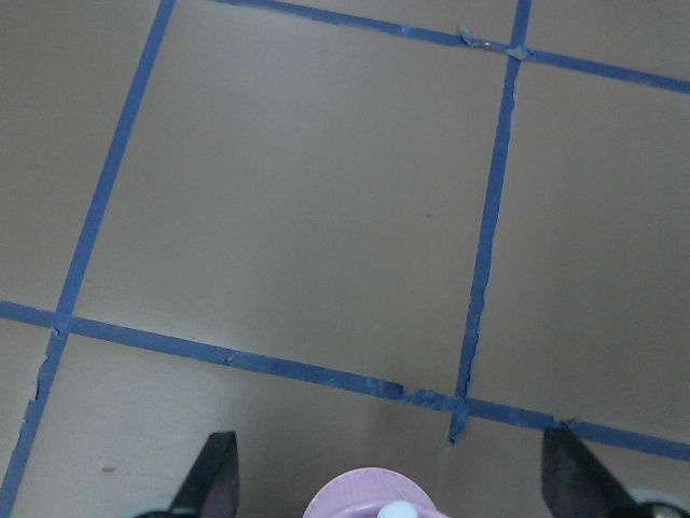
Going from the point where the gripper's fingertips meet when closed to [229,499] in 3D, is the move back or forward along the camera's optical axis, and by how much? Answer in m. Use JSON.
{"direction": "back", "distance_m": 0.025}

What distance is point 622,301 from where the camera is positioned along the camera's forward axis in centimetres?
30.9

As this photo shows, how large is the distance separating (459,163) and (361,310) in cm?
11.6

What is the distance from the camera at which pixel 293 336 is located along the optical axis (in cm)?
30.0

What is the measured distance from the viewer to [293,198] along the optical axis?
320 mm

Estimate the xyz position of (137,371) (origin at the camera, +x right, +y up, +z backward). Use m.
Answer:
(-0.124, -0.065, -0.294)

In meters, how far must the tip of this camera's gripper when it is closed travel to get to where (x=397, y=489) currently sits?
0.10

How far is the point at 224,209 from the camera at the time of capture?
317mm

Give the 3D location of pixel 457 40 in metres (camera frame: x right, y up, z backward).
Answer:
(0.076, 0.153, -0.347)

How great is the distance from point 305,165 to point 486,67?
0.14 metres

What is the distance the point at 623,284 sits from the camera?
31.1cm

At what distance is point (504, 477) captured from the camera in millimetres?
285

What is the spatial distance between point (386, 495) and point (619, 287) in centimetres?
19.7

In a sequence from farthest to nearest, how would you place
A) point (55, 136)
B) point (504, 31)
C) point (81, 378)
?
point (504, 31) → point (55, 136) → point (81, 378)

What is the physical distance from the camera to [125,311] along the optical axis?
30.2 cm

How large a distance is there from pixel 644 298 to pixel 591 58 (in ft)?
0.55

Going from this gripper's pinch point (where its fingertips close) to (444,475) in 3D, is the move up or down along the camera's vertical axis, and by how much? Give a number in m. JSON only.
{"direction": "down", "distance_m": 0.064}

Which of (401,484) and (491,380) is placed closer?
(401,484)

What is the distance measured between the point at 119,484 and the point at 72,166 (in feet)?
0.65

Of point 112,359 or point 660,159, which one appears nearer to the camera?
point 112,359

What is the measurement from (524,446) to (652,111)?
0.24 metres

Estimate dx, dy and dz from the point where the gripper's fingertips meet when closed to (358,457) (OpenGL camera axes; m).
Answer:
(-0.006, -0.054, -0.125)

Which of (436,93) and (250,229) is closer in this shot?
(250,229)

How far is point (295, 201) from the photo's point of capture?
1.047 feet

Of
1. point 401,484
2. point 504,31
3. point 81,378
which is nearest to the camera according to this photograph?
point 401,484

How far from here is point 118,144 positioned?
32.6 centimetres

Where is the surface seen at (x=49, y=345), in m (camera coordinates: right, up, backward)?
(-0.177, -0.050, -0.296)
